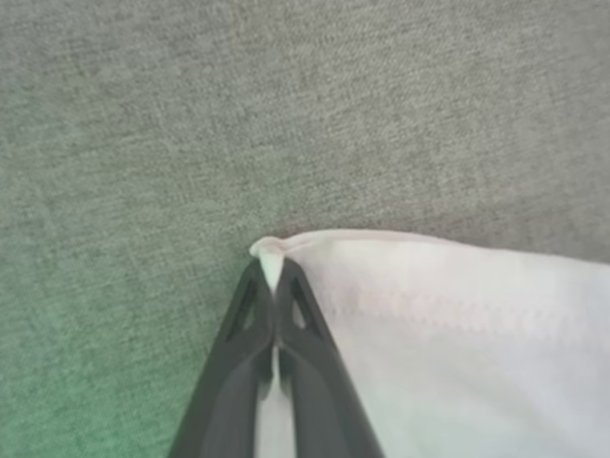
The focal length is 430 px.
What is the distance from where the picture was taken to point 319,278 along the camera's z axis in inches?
3.71

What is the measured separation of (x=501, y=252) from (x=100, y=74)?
0.312 ft

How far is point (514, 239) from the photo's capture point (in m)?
0.099

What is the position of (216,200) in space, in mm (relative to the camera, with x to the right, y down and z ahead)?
(-19, -6, 89)

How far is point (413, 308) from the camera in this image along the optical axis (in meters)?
0.099

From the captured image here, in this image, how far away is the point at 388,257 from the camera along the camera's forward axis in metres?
0.095

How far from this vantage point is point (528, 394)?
10.4 centimetres

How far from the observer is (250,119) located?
89 millimetres

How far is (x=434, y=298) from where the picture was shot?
0.325ft

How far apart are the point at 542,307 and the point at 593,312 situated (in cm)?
1.3

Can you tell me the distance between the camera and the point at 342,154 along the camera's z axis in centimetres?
9.2

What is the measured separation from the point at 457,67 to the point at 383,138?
2.3 cm

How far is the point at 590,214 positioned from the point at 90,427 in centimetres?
12.1

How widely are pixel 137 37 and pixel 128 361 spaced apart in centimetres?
6.7

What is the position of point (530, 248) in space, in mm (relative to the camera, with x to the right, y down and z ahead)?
(51, 4, 100)

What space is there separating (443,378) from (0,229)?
0.334 ft

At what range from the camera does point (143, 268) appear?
8.8 cm

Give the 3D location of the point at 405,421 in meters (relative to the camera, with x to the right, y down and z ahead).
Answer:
(0.023, 0.044, 0.101)
